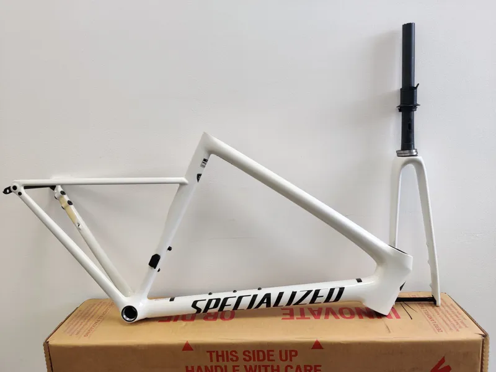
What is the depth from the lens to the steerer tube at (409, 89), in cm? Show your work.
Opposite edges: (410, 23), (406, 156)
True size across the view ≈ 31.0 cm
Apparent size = √((410 - 406)² + (156 - 23)²) = 133 px
Focal length ≈ 390 px
Distance = focal length · true size / apparent size = 390 · 31.0 / 133 = 90.9 cm
